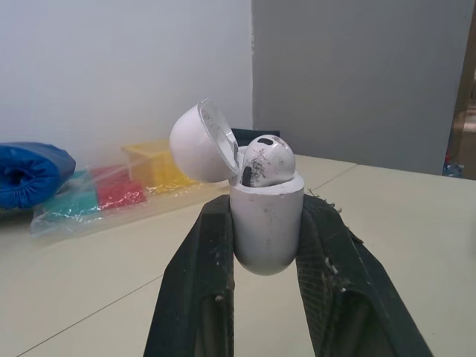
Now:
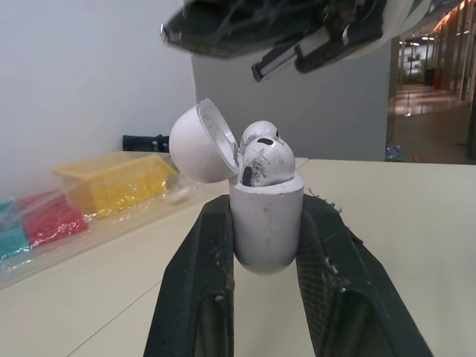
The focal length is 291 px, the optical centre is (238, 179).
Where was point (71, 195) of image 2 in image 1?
[135, 170]
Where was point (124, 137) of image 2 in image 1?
hidden
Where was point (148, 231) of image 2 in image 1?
[199, 209]
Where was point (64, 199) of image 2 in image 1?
[130, 172]
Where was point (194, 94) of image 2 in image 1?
[252, 90]
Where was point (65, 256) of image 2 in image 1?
[128, 220]
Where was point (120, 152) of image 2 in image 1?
hidden
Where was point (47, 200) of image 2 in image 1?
[117, 170]
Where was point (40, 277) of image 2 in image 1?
[109, 232]
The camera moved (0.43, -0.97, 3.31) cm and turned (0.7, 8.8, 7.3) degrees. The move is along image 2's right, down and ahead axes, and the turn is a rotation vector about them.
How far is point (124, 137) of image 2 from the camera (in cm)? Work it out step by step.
Same point in image 1: hidden, so can't triangulate
Depth by eye ≈ 69.3 cm
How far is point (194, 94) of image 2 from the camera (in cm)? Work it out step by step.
Same point in image 1: (252, 90)
Lens distortion: small
Without the rotation = (252, 90) rotated by (-0.7, -8.8, -7.3) degrees = (196, 95)
Parallax in x = 196 - 194 = 2 px, too small to triangulate
Depth by eye ≈ 91.7 cm
